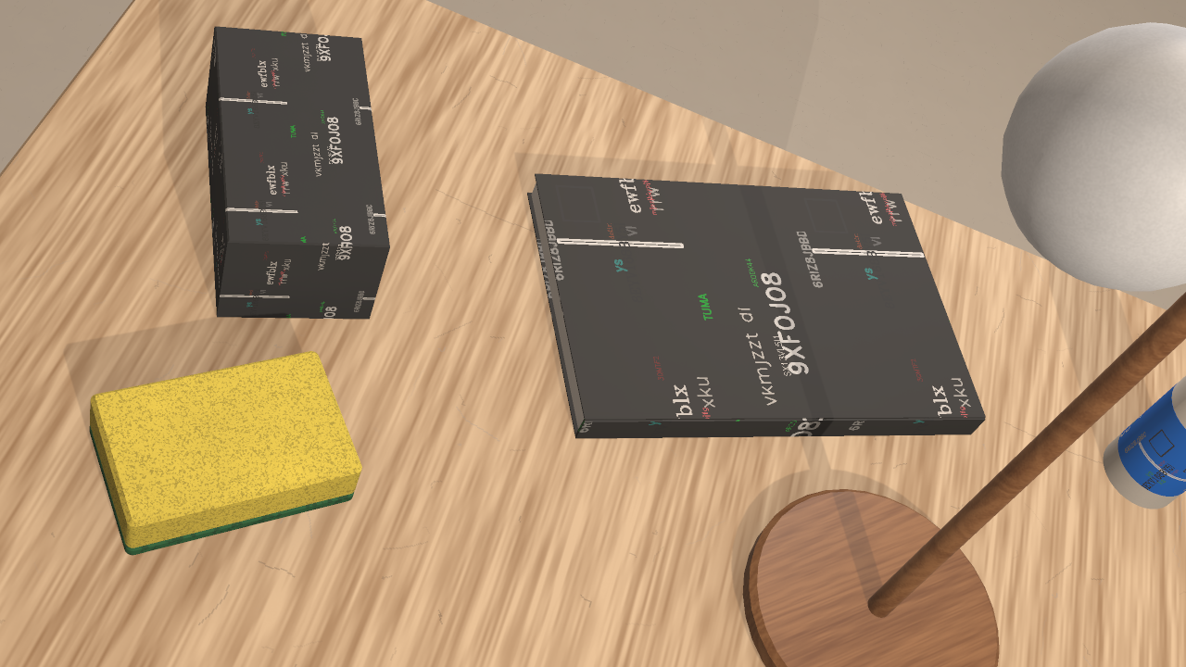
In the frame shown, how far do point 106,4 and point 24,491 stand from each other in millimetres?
1564

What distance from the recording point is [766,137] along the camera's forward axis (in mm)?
2270

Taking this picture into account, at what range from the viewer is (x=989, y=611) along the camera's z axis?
0.720 metres

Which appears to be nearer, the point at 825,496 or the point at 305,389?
the point at 305,389

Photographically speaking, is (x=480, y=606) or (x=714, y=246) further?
(x=714, y=246)

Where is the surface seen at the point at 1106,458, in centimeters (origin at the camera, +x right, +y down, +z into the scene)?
(29.2, 7.1, 81.8)

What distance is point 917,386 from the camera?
788 mm

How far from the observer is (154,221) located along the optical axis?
0.726 m

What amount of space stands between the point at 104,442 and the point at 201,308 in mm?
105

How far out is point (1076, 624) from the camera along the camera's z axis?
74.9 centimetres

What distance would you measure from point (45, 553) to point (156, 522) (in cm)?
5.2

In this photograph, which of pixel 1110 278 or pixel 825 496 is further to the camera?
pixel 825 496

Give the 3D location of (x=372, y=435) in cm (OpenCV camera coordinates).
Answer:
(-10.6, 4.9, 69.2)

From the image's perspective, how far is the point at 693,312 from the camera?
2.532 feet

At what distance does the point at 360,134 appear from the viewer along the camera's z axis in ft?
2.352

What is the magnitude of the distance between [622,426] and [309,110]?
221 millimetres

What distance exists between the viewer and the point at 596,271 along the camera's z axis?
768mm
